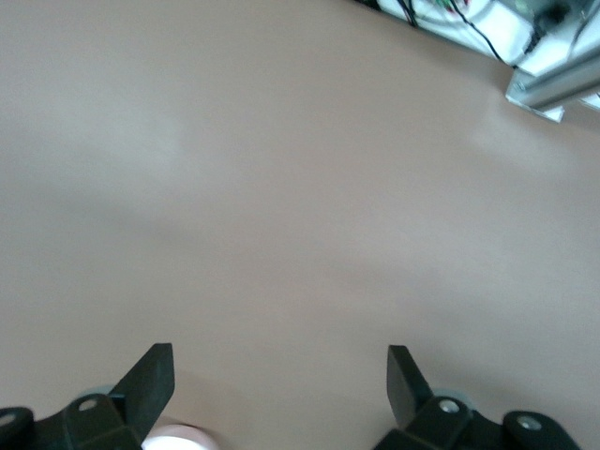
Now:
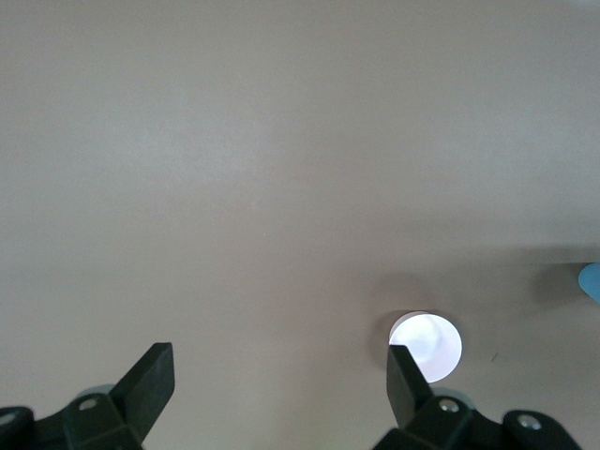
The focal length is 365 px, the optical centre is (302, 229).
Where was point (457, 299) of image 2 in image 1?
[241, 427]
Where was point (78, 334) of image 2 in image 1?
out of view
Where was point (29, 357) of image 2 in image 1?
out of view
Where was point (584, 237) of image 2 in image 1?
hidden
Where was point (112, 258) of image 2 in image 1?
out of view
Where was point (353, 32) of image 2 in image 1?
[220, 70]
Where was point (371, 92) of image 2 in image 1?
[218, 146]
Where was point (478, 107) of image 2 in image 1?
[336, 210]
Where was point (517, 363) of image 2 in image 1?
out of view
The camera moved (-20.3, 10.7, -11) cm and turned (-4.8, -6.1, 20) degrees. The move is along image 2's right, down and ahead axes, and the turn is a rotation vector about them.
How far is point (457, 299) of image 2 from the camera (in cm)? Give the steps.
In image 1: (241, 427)
Lens distortion: small
Without the rotation = (241, 427) rotated by (4.8, 6.1, -20) degrees = (344, 391)
Disparity in x = 344 - 457 = -113 px
Pixels from centre = 344 - 302 = 42 px
Depth = (focal length * move right - pixels from centre * move ahead) / disparity = (365 * (-20.3) - 42 * (-11)) / (-113) = (-7409.5 - (-462)) / (-113) = -6947.5 / (-113) = 61.5 cm
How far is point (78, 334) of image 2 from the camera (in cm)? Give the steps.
In image 1: out of view, so can't triangulate
Depth: about 63.7 cm
